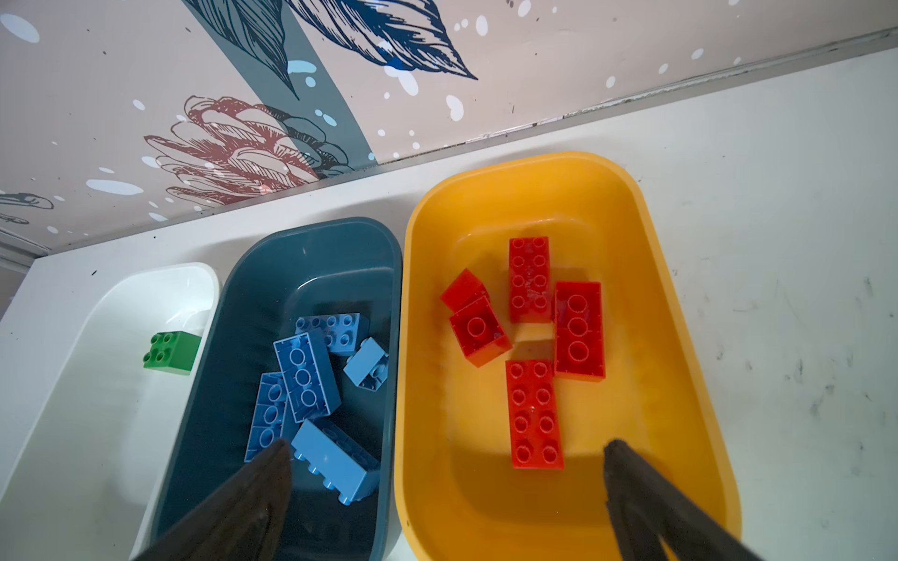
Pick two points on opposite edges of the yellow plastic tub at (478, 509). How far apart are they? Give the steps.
Real size: about 16.3 cm
Opposite edges: (398, 390), (689, 337)
Size in pixels = sqrt((689 - 398)^2 + (390 - 337)^2) = 296 px
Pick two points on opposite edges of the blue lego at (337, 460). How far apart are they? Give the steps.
Real size: about 6.9 cm
Opposite edges: (301, 425), (371, 493)
Size in pixels = sqrt((371 - 301)^2 + (493 - 425)^2) = 98 px
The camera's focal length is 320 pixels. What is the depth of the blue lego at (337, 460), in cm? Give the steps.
Depth = focal length * real size / size in pixels = 320 * 6.9 / 98 = 22.5 cm
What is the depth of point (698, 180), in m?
0.264
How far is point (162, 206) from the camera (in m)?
0.465
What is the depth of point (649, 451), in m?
0.199
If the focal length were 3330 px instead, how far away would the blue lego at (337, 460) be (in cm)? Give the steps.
Depth = focal length * real size / size in pixels = 3330 * 6.9 / 98 = 234.5 cm
